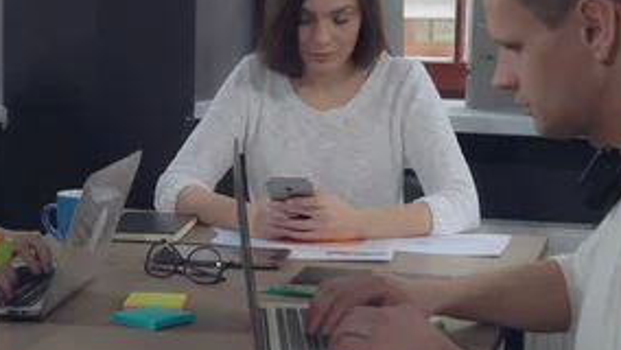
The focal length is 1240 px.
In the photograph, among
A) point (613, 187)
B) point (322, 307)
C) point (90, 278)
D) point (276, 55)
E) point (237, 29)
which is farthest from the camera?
point (237, 29)

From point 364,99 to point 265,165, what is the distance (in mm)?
253

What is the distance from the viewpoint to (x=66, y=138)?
2.91 m

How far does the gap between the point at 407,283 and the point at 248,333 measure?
23 cm

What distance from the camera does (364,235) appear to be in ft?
7.18

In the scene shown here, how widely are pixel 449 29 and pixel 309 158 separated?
82cm

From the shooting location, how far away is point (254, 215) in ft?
7.22

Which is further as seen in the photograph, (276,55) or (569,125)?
(276,55)

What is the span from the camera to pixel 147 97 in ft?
9.63

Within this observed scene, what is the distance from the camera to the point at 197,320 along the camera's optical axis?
1.58 metres

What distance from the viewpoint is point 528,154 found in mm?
2995

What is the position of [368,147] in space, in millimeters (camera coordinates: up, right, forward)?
(58, 122, 2651)

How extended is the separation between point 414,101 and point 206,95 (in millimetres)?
651

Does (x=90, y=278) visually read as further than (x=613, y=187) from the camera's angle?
Yes

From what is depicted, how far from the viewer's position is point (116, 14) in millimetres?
2885

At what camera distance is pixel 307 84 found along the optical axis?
2.73 metres

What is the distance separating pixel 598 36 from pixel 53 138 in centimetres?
195

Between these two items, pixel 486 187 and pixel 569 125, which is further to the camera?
pixel 486 187

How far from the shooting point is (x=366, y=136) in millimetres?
2652

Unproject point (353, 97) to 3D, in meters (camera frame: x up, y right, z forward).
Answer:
(0.17, 0.09, 2.70)

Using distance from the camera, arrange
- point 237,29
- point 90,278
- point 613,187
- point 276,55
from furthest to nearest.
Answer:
1. point 237,29
2. point 276,55
3. point 90,278
4. point 613,187

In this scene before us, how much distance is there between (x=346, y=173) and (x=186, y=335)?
118 cm

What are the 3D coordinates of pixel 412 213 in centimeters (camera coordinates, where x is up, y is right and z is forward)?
(-7, 18, 225)
